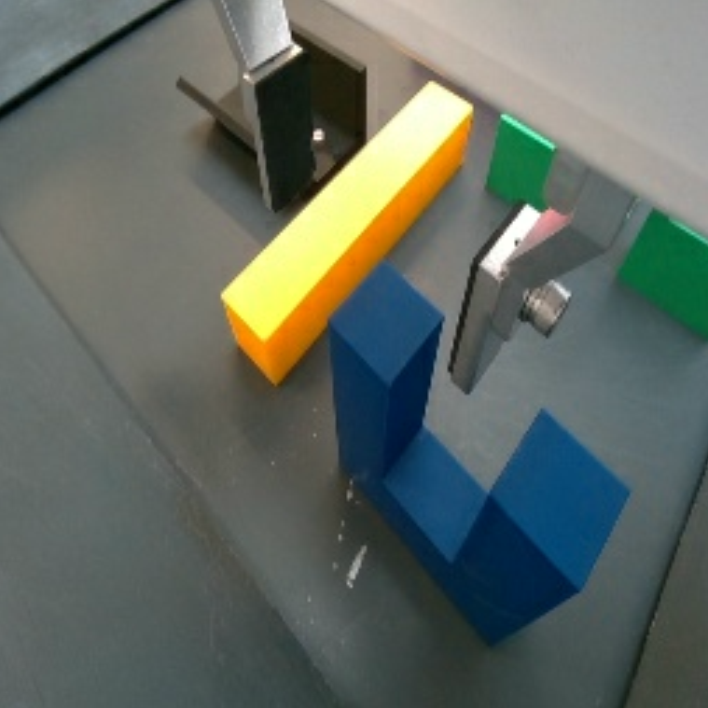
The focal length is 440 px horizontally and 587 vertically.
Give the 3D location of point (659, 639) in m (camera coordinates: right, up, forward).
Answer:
(0.135, -0.095, 0.193)

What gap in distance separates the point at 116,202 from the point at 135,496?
7.95 inches

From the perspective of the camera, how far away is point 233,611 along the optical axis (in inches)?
7.49

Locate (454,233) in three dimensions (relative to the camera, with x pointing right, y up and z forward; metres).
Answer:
(0.071, 0.064, 0.309)

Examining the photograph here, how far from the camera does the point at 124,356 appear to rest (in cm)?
27.3

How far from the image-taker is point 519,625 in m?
0.16

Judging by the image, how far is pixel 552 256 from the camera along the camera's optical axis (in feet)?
0.32

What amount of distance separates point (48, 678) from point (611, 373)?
0.948 ft

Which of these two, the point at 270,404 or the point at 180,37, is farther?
the point at 180,37

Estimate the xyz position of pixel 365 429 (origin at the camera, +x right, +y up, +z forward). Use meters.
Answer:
(0.005, -0.024, 0.184)

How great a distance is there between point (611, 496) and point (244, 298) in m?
0.19

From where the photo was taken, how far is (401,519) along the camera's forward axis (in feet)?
0.68

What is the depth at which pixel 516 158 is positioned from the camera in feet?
0.98

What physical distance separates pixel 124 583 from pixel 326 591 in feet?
0.30

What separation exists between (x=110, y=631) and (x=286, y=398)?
0.412 ft

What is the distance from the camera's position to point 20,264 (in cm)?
29.3

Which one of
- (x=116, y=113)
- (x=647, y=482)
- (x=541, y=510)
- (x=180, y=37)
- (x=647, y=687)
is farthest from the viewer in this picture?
(x=180, y=37)

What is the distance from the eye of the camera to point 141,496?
0.21 metres

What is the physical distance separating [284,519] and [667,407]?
222mm

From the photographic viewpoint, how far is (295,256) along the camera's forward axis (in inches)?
10.01

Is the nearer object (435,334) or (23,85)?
(435,334)

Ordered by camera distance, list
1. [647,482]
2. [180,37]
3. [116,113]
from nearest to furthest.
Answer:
[647,482] < [116,113] < [180,37]

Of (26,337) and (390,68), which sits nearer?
(26,337)
